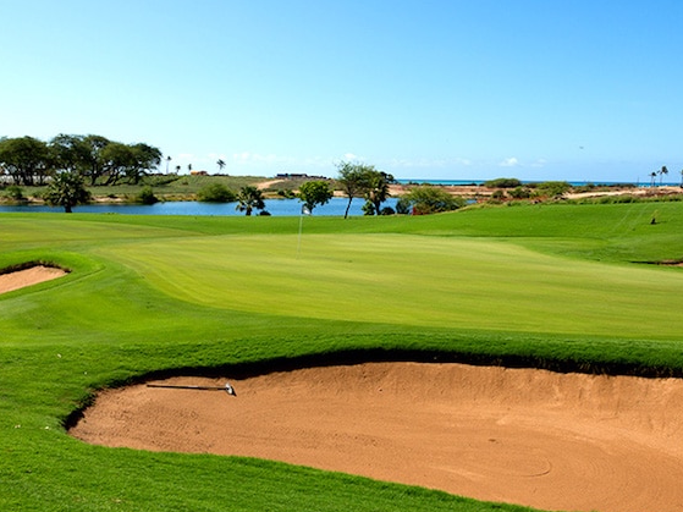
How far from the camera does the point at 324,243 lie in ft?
124

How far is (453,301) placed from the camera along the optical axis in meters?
19.6

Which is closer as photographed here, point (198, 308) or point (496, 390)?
point (496, 390)

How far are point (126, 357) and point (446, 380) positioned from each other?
22.5 feet

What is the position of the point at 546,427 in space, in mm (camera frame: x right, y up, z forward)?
(3853, -3209, 11807)

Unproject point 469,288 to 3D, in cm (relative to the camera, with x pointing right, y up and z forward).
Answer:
(441, -114, 2180)

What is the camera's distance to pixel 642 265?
33.4 m

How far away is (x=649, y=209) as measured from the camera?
2322 inches

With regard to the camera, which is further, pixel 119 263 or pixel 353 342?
pixel 119 263

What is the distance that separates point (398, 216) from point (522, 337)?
5958 centimetres

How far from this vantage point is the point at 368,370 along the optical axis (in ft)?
45.3

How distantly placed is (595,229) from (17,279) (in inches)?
1719

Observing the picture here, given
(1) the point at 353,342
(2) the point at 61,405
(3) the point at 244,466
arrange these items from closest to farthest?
(3) the point at 244,466 → (2) the point at 61,405 → (1) the point at 353,342

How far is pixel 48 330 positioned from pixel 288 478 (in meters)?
10.4

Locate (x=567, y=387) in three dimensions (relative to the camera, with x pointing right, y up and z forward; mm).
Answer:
(4647, -2712, 12923)

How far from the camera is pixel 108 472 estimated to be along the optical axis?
8393 mm

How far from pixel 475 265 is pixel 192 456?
66.8 feet

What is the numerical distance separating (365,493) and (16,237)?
125 ft

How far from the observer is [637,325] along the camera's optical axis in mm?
16292

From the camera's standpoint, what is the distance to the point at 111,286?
2105cm

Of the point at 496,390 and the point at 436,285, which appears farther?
the point at 436,285

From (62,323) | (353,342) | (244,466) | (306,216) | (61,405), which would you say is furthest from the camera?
(306,216)

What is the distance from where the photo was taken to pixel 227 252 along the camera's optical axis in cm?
3120
